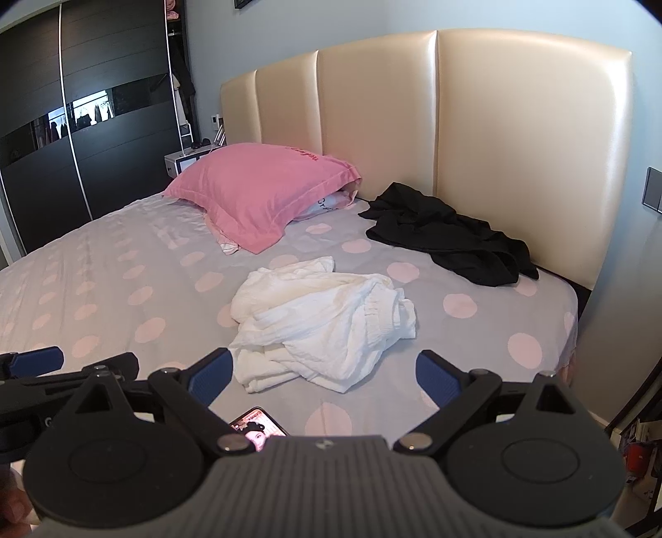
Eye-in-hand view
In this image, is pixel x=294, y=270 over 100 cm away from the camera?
No.
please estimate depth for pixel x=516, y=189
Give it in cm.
59.8
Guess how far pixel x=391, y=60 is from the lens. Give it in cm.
68.1
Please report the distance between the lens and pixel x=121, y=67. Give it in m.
1.600
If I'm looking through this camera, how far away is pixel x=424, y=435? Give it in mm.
61
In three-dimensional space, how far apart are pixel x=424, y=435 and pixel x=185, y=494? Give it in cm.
5.1
